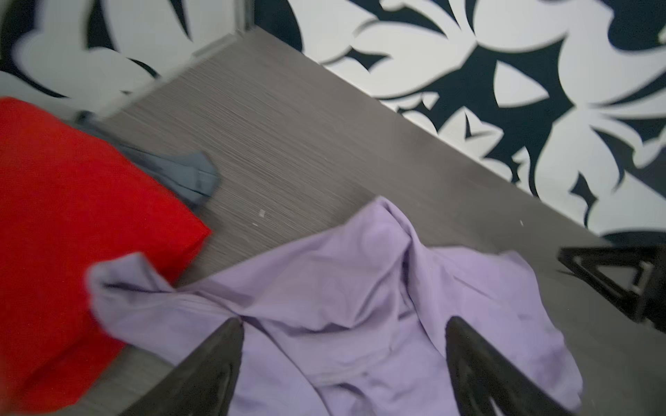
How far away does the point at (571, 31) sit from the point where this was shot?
393 millimetres
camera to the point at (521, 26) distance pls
411 millimetres
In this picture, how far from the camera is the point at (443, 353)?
309 millimetres
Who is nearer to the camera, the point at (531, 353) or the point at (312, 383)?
the point at (312, 383)
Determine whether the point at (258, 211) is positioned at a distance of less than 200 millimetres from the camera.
no
